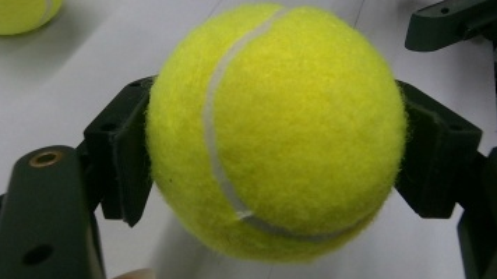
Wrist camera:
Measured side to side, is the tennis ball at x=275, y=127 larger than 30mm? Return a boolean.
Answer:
true
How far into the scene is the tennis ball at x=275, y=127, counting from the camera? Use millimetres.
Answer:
65
